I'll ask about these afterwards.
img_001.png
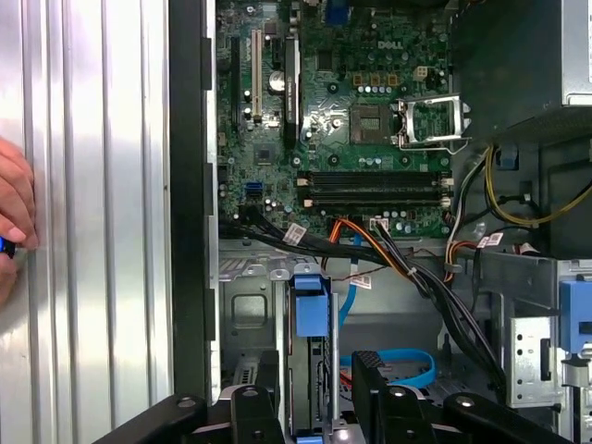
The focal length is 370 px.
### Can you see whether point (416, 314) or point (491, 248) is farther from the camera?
Point (416, 314).

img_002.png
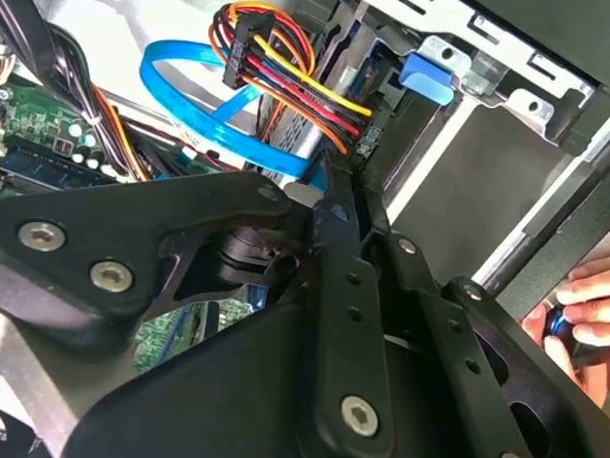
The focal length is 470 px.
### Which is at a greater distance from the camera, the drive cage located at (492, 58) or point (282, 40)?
Point (282, 40).

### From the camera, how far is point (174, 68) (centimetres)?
Around 29.1 centimetres.

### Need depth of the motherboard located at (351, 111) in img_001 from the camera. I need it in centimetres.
Around 37.9 centimetres.

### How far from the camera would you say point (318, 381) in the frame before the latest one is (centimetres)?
Around 24.3 centimetres.

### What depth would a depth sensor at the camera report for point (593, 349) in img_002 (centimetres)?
Around 38.8 centimetres.

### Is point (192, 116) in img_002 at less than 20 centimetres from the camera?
Yep.

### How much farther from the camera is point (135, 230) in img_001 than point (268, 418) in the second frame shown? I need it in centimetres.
32.0 centimetres.

